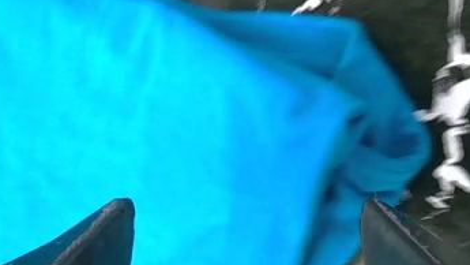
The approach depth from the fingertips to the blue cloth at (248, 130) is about 5 cm.
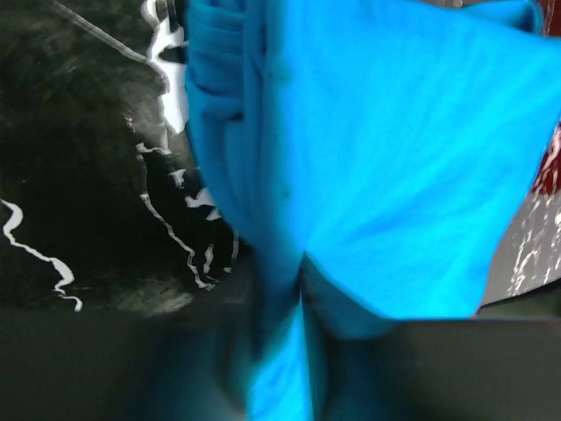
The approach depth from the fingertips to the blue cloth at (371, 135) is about 4 cm.
